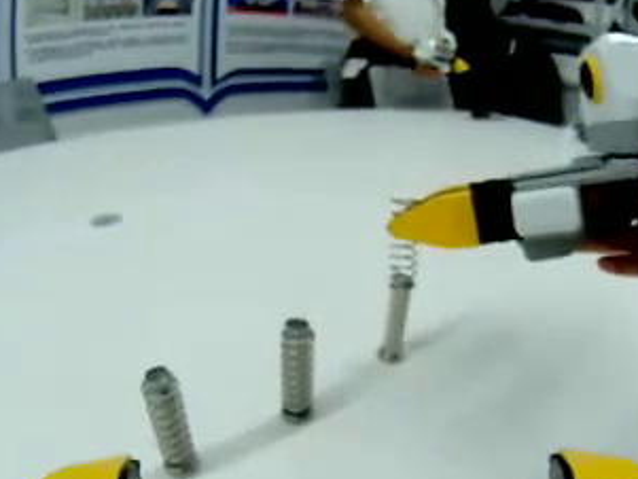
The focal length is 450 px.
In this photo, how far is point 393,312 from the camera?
0.837ft

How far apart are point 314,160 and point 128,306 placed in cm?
48.4

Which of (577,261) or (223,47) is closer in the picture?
(577,261)

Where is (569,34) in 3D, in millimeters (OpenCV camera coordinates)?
(1302, -1092, 1926)

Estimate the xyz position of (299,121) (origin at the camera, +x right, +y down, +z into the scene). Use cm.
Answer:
(-4.9, -29.7, 110.9)

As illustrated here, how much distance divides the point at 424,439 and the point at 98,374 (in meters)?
0.190

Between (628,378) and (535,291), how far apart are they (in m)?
0.125

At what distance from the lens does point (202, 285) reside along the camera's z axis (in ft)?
1.128

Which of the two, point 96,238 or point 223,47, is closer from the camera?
point 96,238

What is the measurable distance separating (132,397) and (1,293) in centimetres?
18.7

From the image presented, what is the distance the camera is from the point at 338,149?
2.674 feet

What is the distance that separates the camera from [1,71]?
1.540 m

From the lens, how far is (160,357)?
259 mm

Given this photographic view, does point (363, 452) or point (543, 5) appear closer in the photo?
point (363, 452)

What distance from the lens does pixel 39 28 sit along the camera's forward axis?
157.4cm

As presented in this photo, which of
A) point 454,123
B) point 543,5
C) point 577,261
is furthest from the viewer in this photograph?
point 543,5

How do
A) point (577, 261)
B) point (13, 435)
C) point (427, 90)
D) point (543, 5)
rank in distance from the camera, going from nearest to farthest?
point (13, 435)
point (577, 261)
point (427, 90)
point (543, 5)

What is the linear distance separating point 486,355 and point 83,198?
50.5cm

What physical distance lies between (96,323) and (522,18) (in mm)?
2483

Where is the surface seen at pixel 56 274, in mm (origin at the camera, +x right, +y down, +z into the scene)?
(-229, 29, 343)

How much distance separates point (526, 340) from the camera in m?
0.287

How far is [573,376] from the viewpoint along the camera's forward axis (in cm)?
24.9

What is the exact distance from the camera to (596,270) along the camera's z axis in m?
0.395
